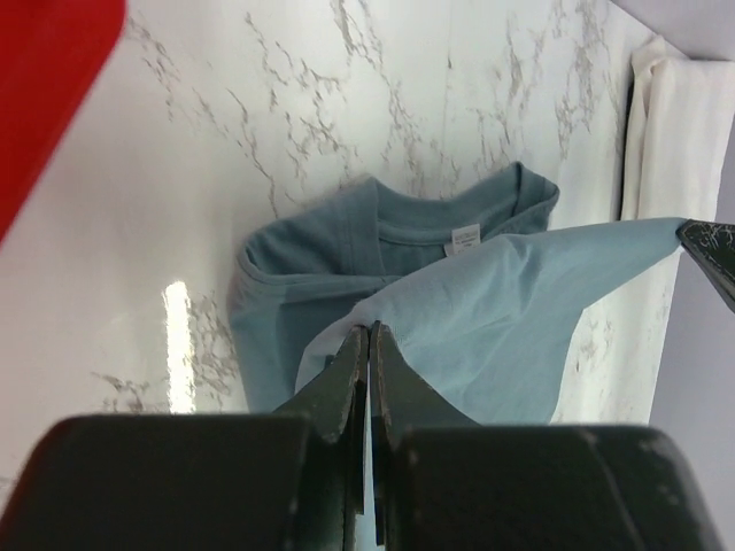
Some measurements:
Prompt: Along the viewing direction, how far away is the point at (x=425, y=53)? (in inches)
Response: 10.2 inches

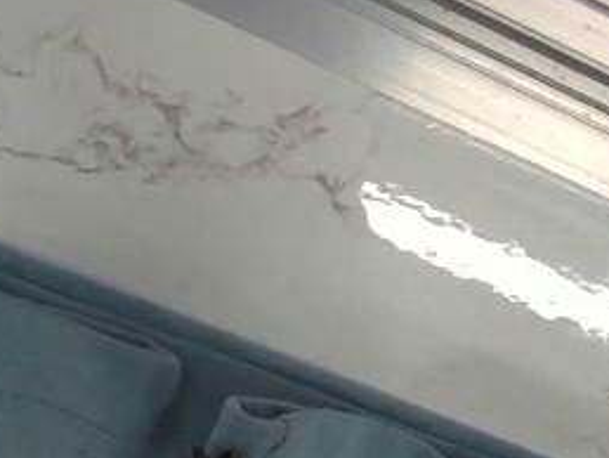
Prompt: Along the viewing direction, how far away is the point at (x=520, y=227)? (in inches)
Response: 6.4 inches

